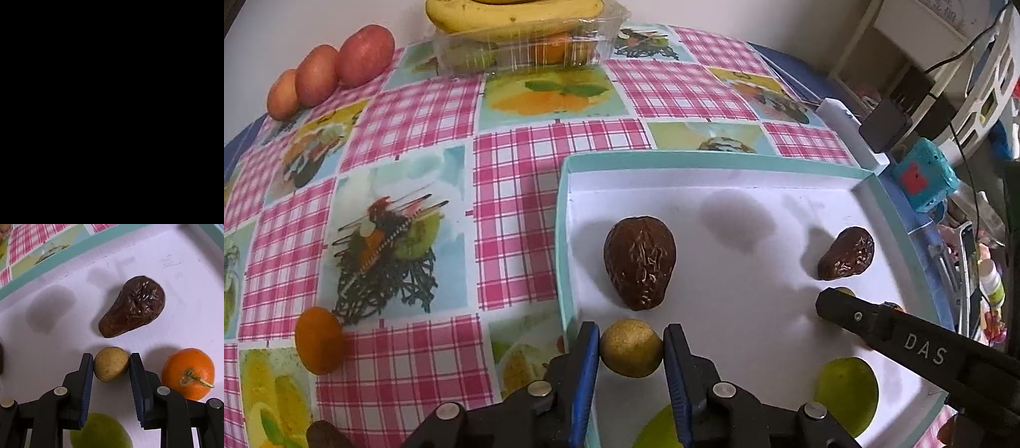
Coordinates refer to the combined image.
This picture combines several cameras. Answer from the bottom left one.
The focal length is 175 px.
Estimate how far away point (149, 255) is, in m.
0.160
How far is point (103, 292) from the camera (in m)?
0.158
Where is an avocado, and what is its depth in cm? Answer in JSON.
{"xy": [134, 306], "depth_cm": 11.6}
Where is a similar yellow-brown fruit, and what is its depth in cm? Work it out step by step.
Pixel: (111, 364)
Endpoints: (107, 382), (114, 346)
Span in the image = √((114 - 107)² + (382 - 346)²) = 37 px
Physical span ≈ 2.5 cm
Depth = focal length × physical span / span in the image = 175 × 2.5 / 37 = 11.8 cm
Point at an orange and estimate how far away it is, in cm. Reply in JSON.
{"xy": [189, 373], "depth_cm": 8.8}
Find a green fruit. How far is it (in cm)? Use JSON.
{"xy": [103, 442], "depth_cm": 8.2}
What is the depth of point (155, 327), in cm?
13.4
